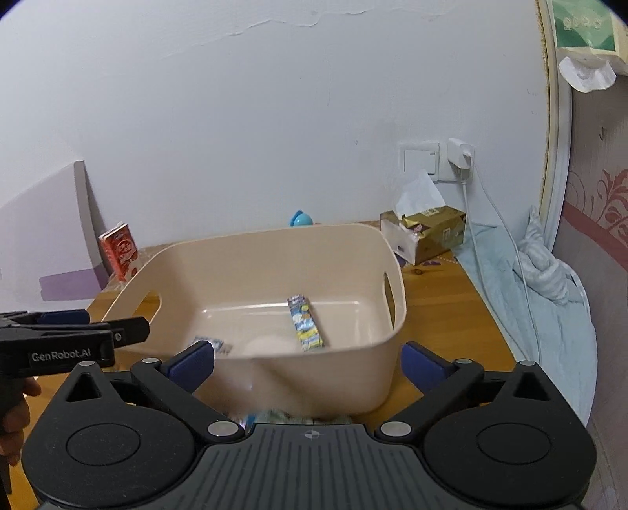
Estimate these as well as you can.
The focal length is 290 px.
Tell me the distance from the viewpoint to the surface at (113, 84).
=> about 455 mm
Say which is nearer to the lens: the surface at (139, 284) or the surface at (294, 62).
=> the surface at (139, 284)
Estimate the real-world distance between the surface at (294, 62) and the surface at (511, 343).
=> about 628 mm
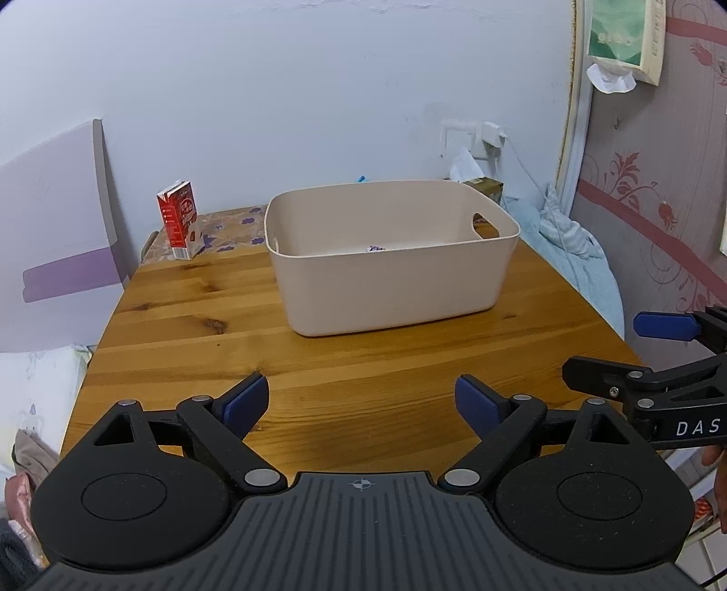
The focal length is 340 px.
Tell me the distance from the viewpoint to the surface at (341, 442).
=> about 286 mm
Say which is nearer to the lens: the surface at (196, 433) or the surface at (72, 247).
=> the surface at (196, 433)
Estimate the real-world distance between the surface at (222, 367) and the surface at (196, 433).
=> about 308 mm
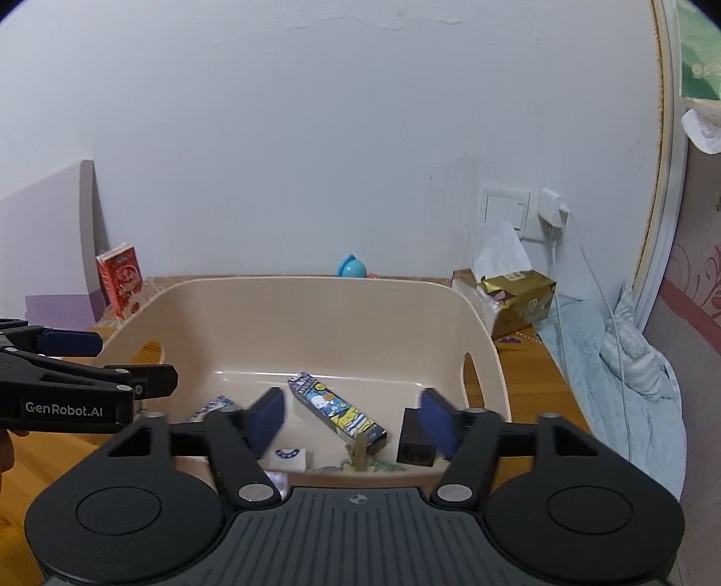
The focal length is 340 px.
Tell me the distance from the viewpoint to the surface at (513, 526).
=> about 45 mm
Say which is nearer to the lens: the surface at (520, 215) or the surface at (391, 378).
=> the surface at (391, 378)
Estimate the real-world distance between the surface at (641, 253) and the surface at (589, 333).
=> about 254 mm
